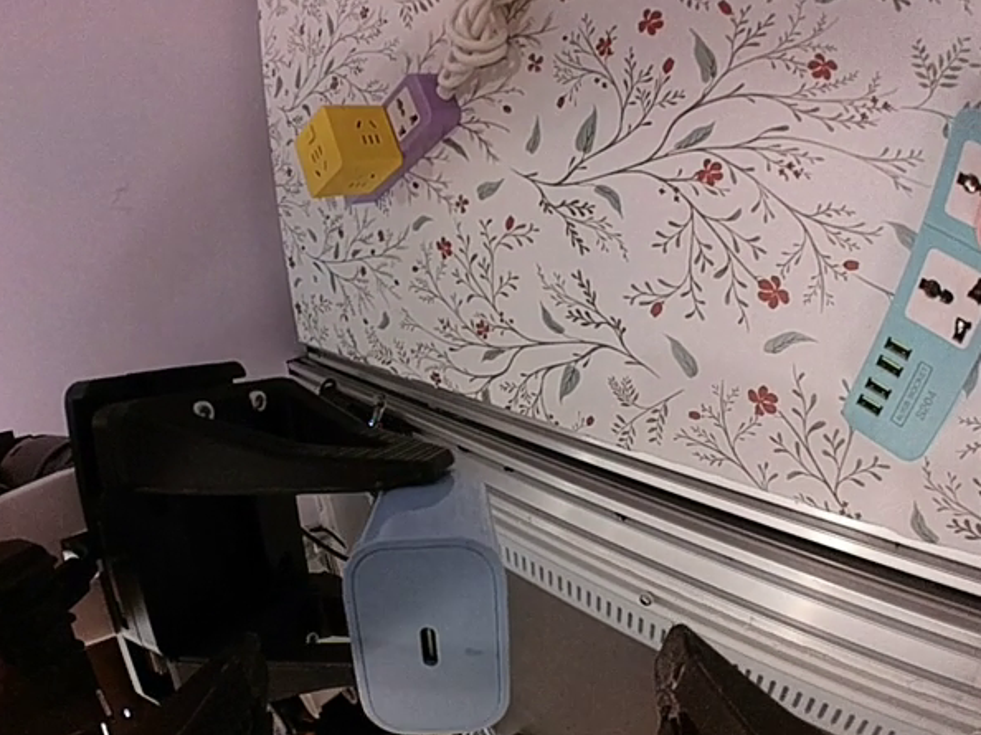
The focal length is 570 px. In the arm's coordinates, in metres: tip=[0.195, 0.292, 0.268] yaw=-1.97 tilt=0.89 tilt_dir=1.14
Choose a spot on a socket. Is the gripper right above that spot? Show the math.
Socket: at (924, 352)
Where the gripper would land: (461, 664)
Error right in the image ≈ 0.043 m
Error up in the image ≈ 0.014 m
Image right, in the arm's axes = (cos(yaw), sin(yaw)) = (cos(-1.97), sin(-1.97)) = (-0.389, -0.921)
Image up, in the arm's axes = (-sin(yaw), cos(yaw)) = (0.921, -0.389)
Move = error right × image right + error up × image up = 0.043 × (-0.389, -0.921) + 0.014 × (0.921, -0.389) = (-0.004, -0.045) m
Goal = tip + move = (0.195, 0.292) + (-0.004, -0.045) = (0.191, 0.247) m
Length of the move = √((-0.004)² + (-0.045)²) = 0.045 m
Lined up (within 0.02 m)? 0.045 ≥ 0.02, so no
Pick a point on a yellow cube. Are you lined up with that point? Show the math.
Yellow cube: at (347, 149)
Where the gripper would land: (461, 664)
Error right in the image ≈ -0.337 m
Error up in the image ≈ 0.084 m
Image right, in the arm's axes = (cos(yaw), sin(yaw)) = (cos(-1.97), sin(-1.97)) = (-0.389, -0.921)
Image up, in the arm's axes = (-sin(yaw), cos(yaw)) = (0.921, -0.389)
Move = error right × image right + error up × image up = -0.337 × (-0.389, -0.921) + 0.084 × (0.921, -0.389) = (0.208, 0.278) m
Goal = tip + move = (0.195, 0.292) + (0.208, 0.278) = (0.403, 0.570) m
Length of the move = √(0.208² + 0.278²) = 0.347 m
Lined up (within 0.02 m)? 0.347 ≥ 0.02, so no
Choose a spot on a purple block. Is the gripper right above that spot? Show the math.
Purple block: at (421, 116)
Where the gripper would land: (461, 664)
Error right in the image ≈ -0.309 m
Error up in the image ≈ 0.106 m
Image right, in the arm's axes = (cos(yaw), sin(yaw)) = (cos(-1.97), sin(-1.97)) = (-0.389, -0.921)
Image up, in the arm's axes = (-sin(yaw), cos(yaw)) = (0.921, -0.389)
Move = error right × image right + error up × image up = -0.309 × (-0.389, -0.921) + 0.106 × (0.921, -0.389) = (0.218, 0.243) m
Goal = tip + move = (0.195, 0.292) + (0.218, 0.243) = (0.413, 0.535) m
Length of the move = √(0.218² + 0.243²) = 0.326 m
Lined up (within 0.02 m)? 0.326 ≥ 0.02, so no
